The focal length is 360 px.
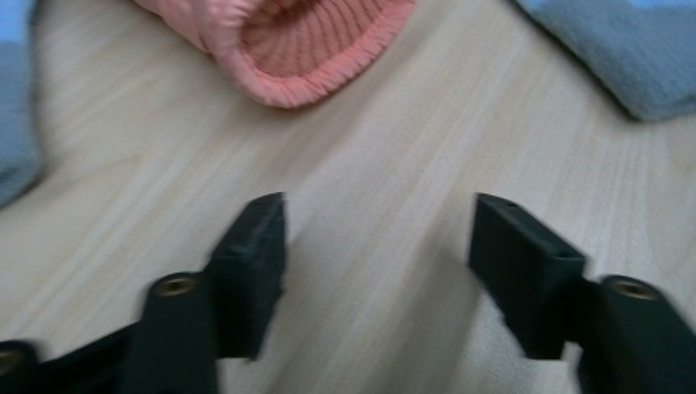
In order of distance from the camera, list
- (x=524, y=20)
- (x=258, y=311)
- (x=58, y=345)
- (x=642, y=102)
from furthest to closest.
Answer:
1. (x=524, y=20)
2. (x=642, y=102)
3. (x=58, y=345)
4. (x=258, y=311)

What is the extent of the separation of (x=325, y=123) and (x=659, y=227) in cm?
11.8

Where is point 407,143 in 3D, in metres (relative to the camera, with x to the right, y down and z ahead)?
(0.022, -0.020, 0.130)

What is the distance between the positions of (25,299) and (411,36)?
0.166m

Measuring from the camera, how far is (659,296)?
0.061 m

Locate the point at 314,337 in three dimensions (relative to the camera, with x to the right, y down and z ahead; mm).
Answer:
(-10, 40, 101)

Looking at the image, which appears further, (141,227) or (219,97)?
(219,97)

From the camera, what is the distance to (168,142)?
0.425ft

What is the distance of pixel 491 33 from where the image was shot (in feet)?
0.512

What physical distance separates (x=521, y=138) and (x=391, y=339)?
8.6cm

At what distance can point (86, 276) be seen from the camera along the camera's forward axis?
0.108m

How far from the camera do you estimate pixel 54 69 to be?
0.475 feet

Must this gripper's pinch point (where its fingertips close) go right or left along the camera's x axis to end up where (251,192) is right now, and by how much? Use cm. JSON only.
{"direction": "left", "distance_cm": 4.2}

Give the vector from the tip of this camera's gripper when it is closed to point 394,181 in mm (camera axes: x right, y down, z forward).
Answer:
(6, -13, 10)

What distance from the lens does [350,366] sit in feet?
0.320

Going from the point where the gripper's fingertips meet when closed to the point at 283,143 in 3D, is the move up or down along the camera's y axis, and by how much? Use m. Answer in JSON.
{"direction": "up", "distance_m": 0.027}

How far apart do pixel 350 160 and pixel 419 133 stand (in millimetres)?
28

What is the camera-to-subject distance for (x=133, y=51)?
0.491 feet

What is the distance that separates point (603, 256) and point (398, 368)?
74mm

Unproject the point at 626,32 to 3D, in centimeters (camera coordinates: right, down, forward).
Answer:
(10.6, -6.3, 13.5)

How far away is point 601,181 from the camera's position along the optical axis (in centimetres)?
12.4

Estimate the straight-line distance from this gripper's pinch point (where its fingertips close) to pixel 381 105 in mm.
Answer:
49

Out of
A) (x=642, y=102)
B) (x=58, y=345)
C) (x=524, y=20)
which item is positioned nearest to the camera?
(x=58, y=345)

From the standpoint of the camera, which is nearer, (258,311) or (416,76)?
(258,311)

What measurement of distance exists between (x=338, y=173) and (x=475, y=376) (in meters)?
0.074

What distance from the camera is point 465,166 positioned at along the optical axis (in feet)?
0.413

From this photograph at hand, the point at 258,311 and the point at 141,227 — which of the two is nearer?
the point at 258,311
